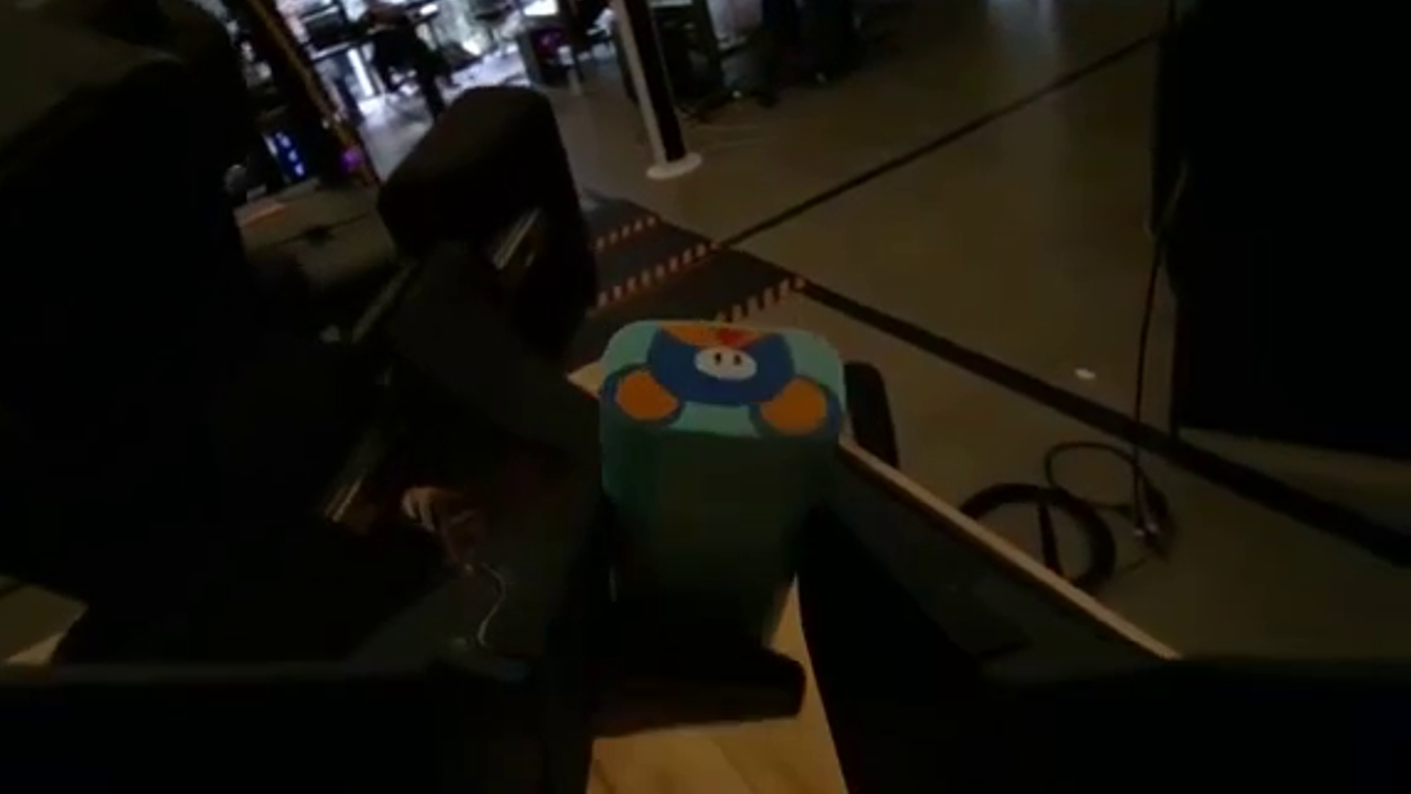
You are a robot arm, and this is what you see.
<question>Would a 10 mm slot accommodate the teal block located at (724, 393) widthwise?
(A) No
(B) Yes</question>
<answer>(A) No</answer>
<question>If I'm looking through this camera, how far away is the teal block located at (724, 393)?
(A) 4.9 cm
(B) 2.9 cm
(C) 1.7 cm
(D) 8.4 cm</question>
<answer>(D) 8.4 cm</answer>
